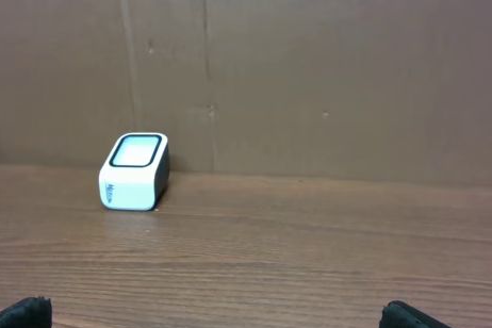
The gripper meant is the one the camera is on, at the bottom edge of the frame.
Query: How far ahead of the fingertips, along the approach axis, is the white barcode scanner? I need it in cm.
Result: About 40.9 centimetres
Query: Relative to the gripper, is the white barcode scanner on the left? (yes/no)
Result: Yes
